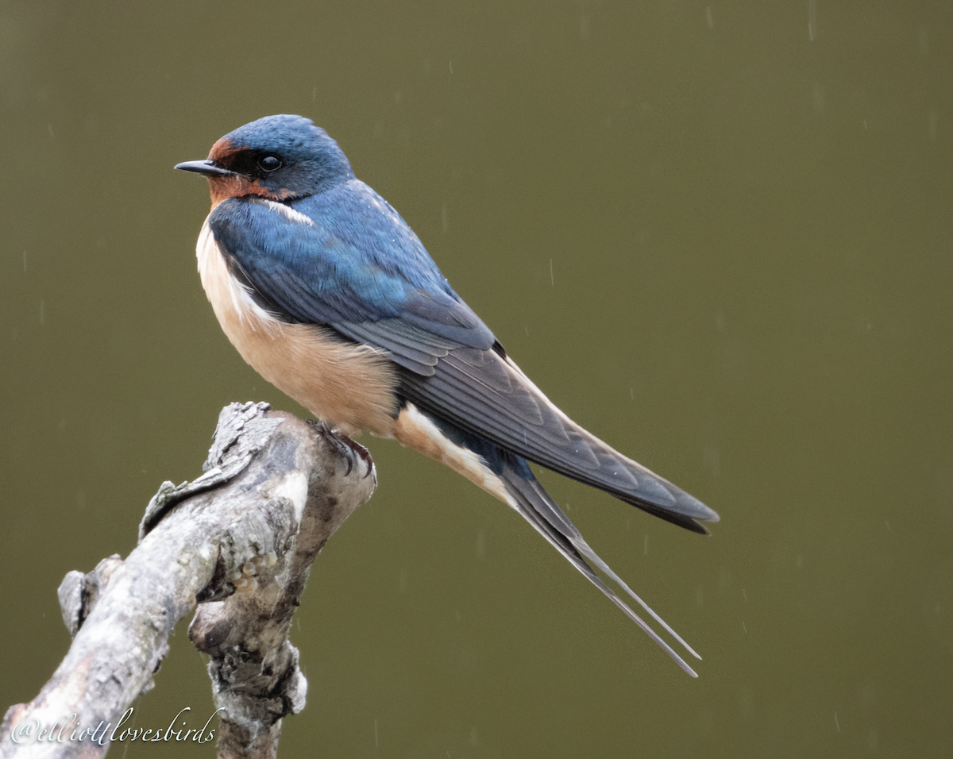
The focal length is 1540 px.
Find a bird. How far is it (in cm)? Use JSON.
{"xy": [395, 339], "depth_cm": 34.9}
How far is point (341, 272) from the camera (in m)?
0.351
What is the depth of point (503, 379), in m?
0.344
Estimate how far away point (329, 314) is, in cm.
35.0
